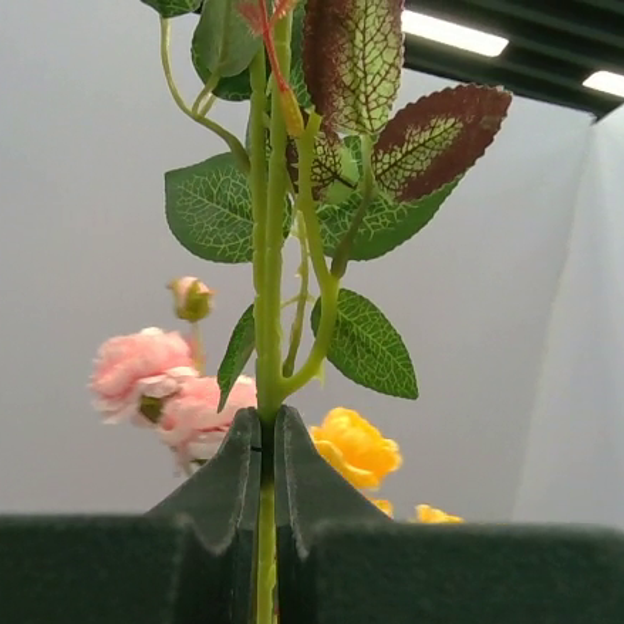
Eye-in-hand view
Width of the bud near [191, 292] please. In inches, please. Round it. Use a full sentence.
The bud near [191, 292] is approximately 1 in in width.
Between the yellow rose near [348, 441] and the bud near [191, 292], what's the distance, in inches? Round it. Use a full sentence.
distance from the yellow rose near [348, 441] to the bud near [191, 292] is roughly 6 in
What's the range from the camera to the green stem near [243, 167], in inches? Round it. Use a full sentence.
The camera is separated from the green stem near [243, 167] by 5 in.
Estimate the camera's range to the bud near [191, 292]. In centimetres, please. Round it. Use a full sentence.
The bud near [191, 292] has a depth from the camera of 38 cm.
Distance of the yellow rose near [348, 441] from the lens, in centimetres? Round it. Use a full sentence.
Relative to the camera, the yellow rose near [348, 441] sits at a depth of 33 cm.
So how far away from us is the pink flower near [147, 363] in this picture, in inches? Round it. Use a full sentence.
Along the camera's viewing axis, the pink flower near [147, 363] is 14 in out.
